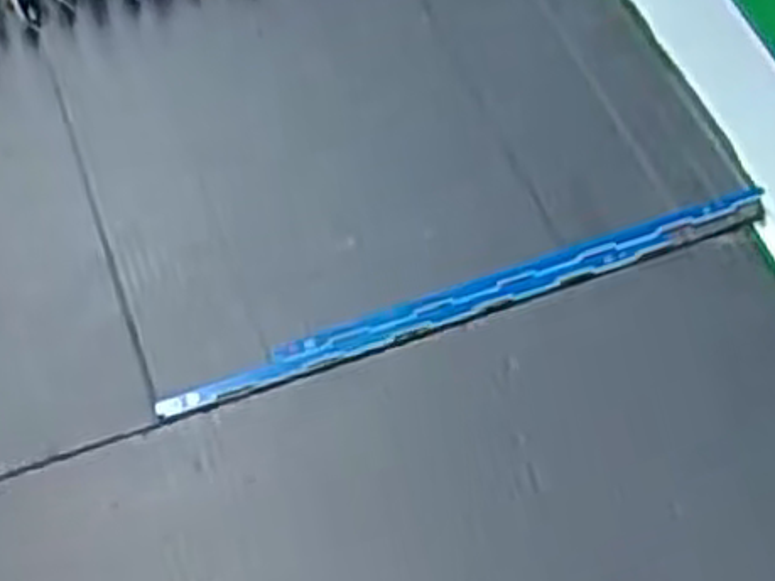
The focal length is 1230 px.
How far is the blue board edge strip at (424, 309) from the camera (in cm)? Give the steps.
Edge pixels: (156, 409), (761, 201)
Physical size ≈ 18.8 cm
Size in pixels = sqrt((761 - 156)^2 + (409 - 201)^2) = 640 px
Distance from the camera = focal length * physical size / size in pixels = 1230 * 18.8 / 640 = 36.1 cm
